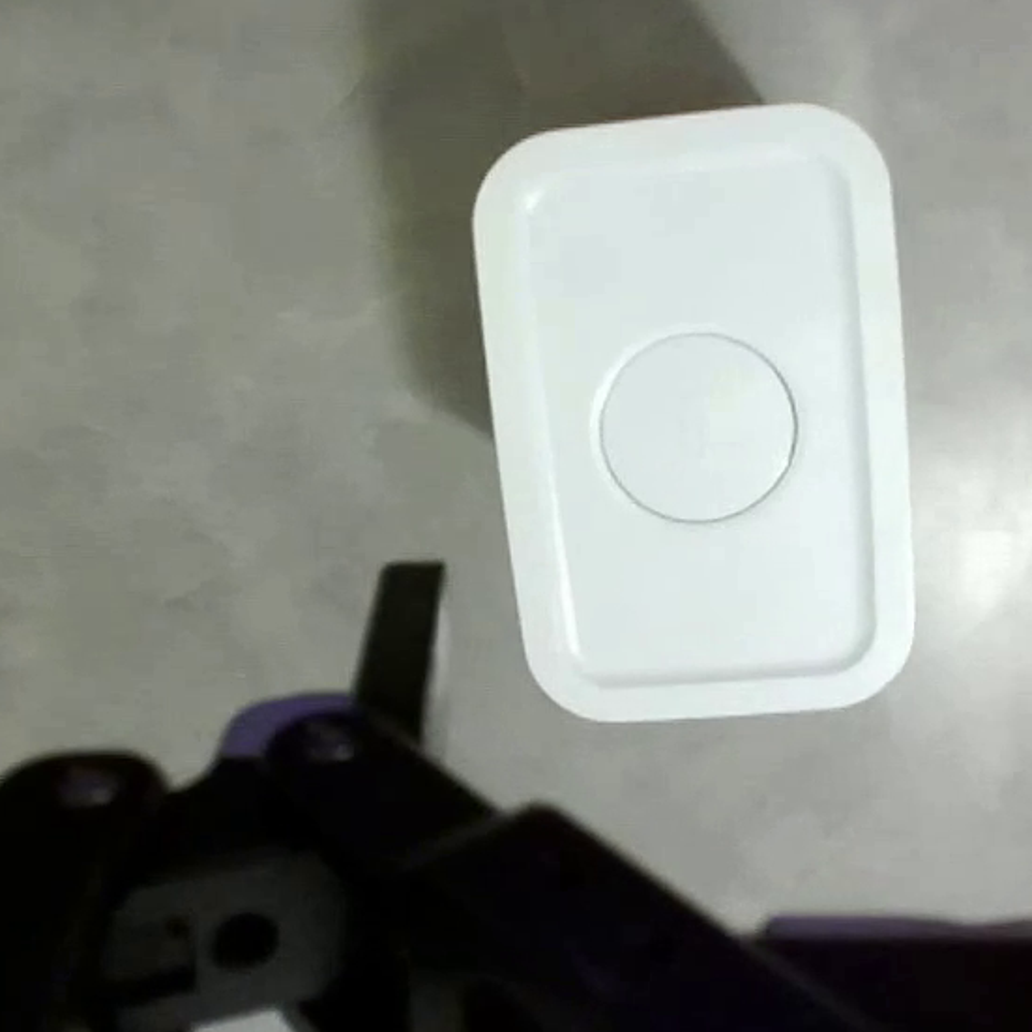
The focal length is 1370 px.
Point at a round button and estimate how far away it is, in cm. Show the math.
Position in the image: (697, 407)
Endpoints: (600, 427), (795, 427)
Size in the image = 795 - 600 = 195 px
True size ≈ 5.0 cm
Distance = focal length · true size / size in the image = 1370 · 5.0 / 195 = 35.1 cm
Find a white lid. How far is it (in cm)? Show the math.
Position in the image: (688, 285)
Endpoints: (675, 117), (721, 715)
Size in the image = √((721 - 675)² + (715 - 117)²) = 600 px
True size ≈ 16.0 cm
Distance = focal length · true size / size in the image = 1370 · 16.0 / 600 = 36.5 cm
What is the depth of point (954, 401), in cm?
51.5
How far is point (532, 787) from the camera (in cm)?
57.7
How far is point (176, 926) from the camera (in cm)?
11.1
